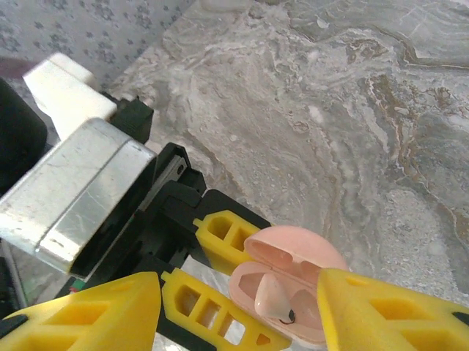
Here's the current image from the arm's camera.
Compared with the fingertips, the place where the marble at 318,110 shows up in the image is higher.
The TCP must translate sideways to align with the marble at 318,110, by 4 in to the right.
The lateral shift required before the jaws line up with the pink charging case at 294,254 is 1 in to the right.
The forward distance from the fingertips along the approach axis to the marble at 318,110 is 12 in.
